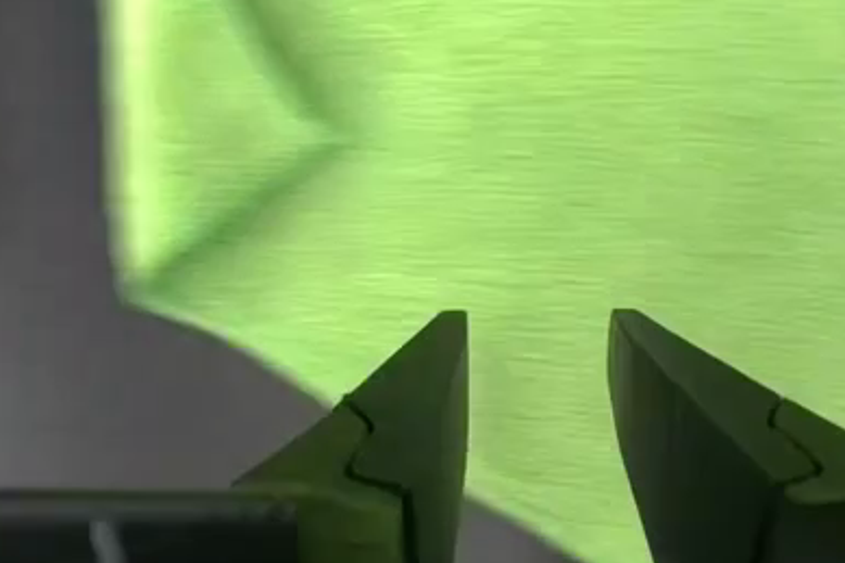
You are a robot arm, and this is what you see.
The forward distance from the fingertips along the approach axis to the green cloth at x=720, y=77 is 1.4 in.
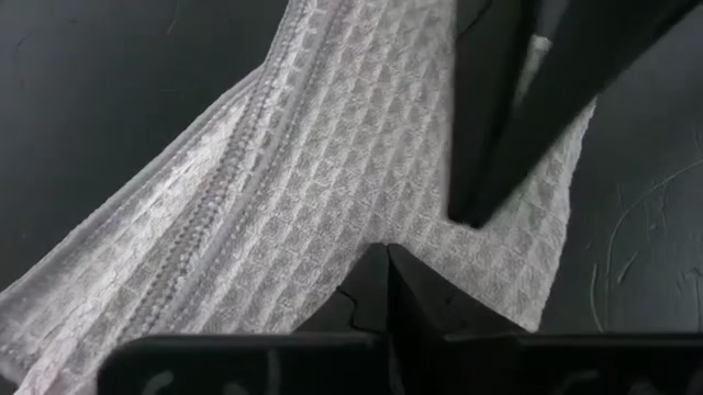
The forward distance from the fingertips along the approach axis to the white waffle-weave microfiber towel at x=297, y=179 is 0.7 in.
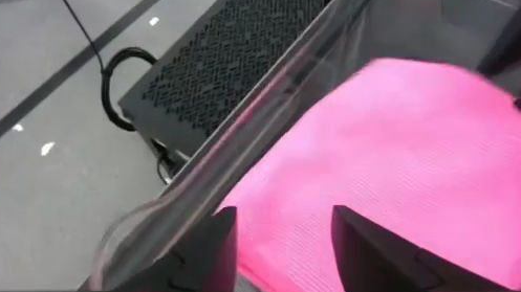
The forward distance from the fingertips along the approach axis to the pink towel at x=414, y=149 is 3.1 in.
